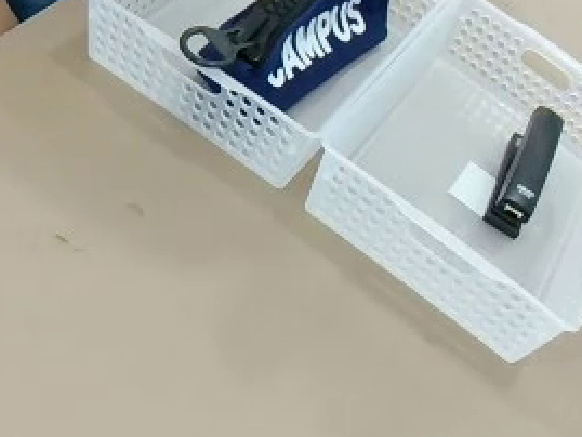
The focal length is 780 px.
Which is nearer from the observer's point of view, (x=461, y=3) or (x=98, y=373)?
(x=98, y=373)

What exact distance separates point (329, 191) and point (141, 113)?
15.6cm

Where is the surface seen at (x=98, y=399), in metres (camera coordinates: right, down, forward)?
(-0.110, 0.106, 0.439)

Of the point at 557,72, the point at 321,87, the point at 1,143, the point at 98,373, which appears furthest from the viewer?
the point at 557,72

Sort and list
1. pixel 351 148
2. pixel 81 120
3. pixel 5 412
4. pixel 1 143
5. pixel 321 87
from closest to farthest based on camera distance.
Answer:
pixel 5 412
pixel 1 143
pixel 81 120
pixel 351 148
pixel 321 87

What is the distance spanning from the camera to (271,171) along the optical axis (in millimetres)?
571

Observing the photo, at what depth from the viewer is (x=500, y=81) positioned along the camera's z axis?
72.4 cm

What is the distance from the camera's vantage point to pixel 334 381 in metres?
0.499

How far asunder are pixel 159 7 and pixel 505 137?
0.330 m

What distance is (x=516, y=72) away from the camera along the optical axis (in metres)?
0.711

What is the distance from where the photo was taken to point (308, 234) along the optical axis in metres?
0.562

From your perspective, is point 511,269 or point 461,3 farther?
point 461,3

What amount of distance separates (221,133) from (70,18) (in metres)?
0.173

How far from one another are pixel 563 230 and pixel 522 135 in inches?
4.05

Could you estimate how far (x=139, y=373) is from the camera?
457 mm

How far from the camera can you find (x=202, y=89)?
54.9 cm

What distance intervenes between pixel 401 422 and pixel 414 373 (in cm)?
4.0

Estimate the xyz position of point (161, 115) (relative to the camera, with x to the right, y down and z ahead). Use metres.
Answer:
(-0.097, -0.078, 0.584)

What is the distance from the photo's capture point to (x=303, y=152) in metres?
0.539

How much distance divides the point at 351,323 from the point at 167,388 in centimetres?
13.9

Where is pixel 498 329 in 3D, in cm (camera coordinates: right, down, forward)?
(14.7, 7.6, 53.6)

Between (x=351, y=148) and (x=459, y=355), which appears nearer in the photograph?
(x=459, y=355)

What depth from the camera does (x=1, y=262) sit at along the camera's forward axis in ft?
1.538
